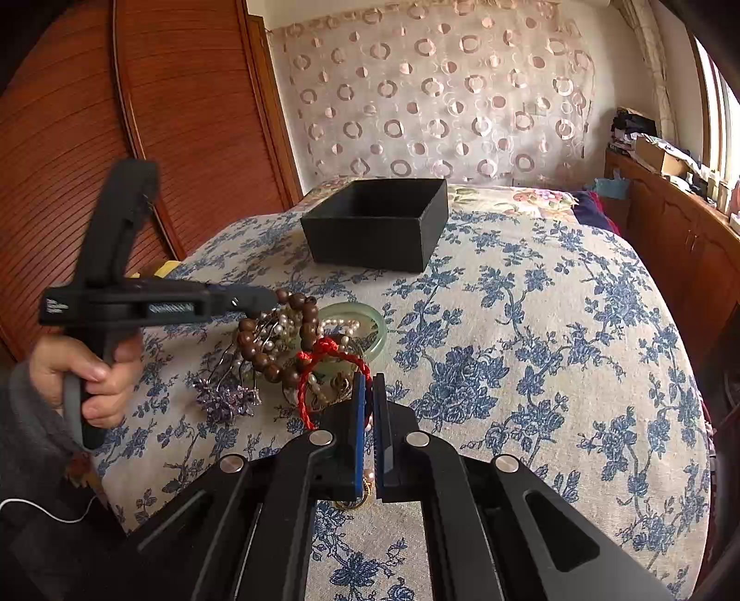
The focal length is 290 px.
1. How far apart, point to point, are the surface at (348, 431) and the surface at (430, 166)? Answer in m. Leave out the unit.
2.189
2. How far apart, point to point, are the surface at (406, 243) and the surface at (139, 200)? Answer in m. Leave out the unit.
0.217
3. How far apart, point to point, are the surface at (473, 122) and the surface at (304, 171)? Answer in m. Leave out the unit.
1.456
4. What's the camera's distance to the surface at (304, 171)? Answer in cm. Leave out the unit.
223.2
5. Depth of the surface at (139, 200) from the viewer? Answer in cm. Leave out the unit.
12.6
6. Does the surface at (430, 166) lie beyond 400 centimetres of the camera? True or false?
false
